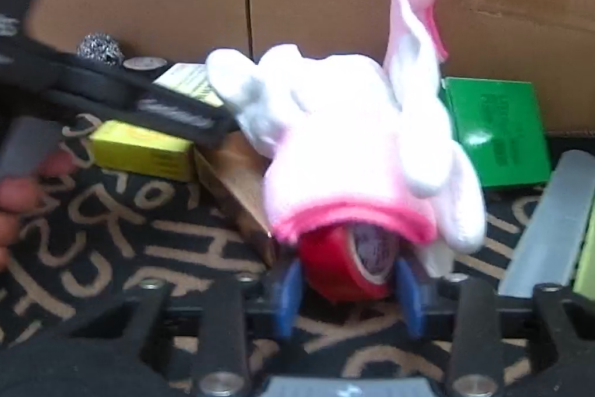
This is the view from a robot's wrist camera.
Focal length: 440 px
The red tape roll width? (Unit: centimetres) Roughly is fine. Don't use digits.
Answer: Three centimetres
How far do you reckon the red tape roll at (352, 259) is from the green packet at (497, 126)? (Unit: centimetres) Roughly is fine. Don't use digits.
Answer: Thirteen centimetres
Of the red tape roll and the green packet, which is a longer way from the camera?
Answer: The green packet
